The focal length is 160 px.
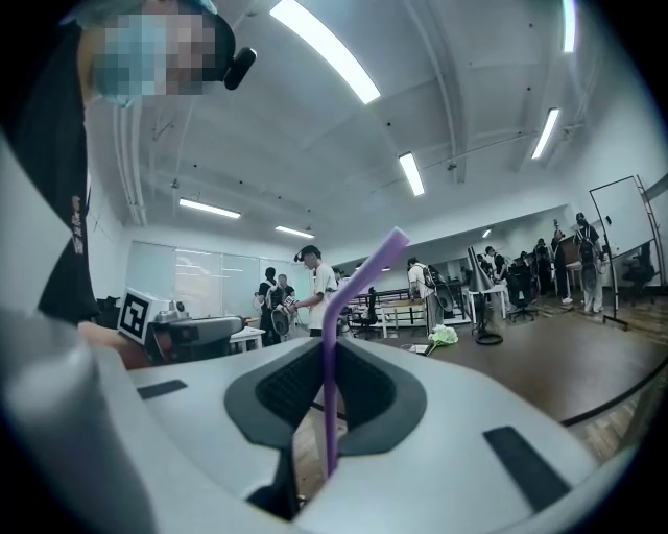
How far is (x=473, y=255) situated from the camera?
0.741 meters

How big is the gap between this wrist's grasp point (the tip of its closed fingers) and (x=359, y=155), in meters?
3.540

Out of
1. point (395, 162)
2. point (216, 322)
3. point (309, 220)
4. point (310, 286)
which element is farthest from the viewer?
point (310, 286)

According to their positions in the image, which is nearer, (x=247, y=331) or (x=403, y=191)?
(x=247, y=331)

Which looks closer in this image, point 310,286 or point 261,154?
point 261,154

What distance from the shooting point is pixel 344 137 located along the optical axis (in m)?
2.351

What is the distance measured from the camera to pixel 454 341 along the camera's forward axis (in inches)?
27.45

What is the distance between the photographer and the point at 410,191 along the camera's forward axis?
3765 mm

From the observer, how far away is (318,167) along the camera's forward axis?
306.0 cm

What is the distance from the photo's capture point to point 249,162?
259.9 centimetres

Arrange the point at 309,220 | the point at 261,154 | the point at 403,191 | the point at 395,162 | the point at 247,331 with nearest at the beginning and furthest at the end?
1. the point at 247,331
2. the point at 261,154
3. the point at 395,162
4. the point at 403,191
5. the point at 309,220

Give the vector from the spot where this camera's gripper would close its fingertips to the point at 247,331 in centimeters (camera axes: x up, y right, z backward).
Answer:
(-78.7, -107.5, -164.1)

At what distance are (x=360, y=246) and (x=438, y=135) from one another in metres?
3.580

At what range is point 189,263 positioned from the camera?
2974 mm

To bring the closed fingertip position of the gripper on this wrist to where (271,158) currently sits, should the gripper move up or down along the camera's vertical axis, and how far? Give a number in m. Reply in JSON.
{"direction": "up", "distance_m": 2.139}

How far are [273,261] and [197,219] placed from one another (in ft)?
8.181

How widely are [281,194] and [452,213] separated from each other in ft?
14.458

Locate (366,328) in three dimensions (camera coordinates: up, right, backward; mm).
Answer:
(-1775, 909, -4155)

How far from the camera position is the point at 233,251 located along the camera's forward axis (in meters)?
3.873

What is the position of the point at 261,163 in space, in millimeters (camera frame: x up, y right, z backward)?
(2048, -1470, -2703)

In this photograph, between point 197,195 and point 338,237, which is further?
point 338,237

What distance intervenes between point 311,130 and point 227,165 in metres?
1.829

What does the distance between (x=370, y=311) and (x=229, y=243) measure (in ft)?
13.330

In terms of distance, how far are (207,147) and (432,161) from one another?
14.831 ft

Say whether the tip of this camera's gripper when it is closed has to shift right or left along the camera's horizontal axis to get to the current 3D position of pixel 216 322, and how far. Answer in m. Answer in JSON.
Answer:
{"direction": "left", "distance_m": 0.161}

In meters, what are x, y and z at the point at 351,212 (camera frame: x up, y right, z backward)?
(1.666, 0.544, -4.874)

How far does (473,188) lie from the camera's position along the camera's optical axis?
2950mm
